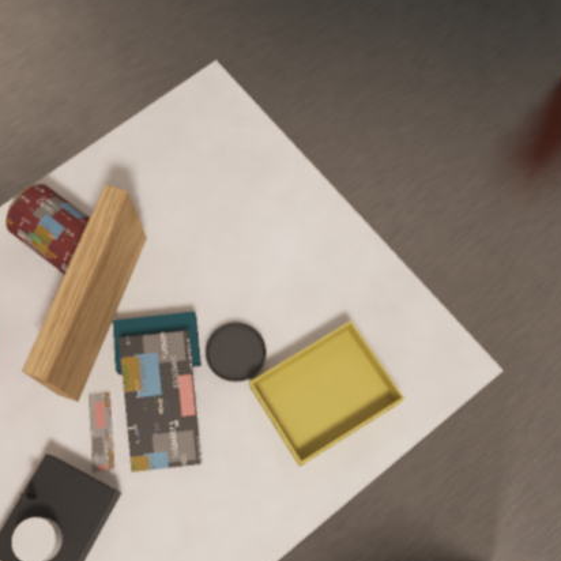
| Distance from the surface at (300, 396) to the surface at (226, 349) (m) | 0.10 m |
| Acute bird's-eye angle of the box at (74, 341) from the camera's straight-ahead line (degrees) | 15° |
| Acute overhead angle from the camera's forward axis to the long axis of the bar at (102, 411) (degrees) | 11° |
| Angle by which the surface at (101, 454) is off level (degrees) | 0° |
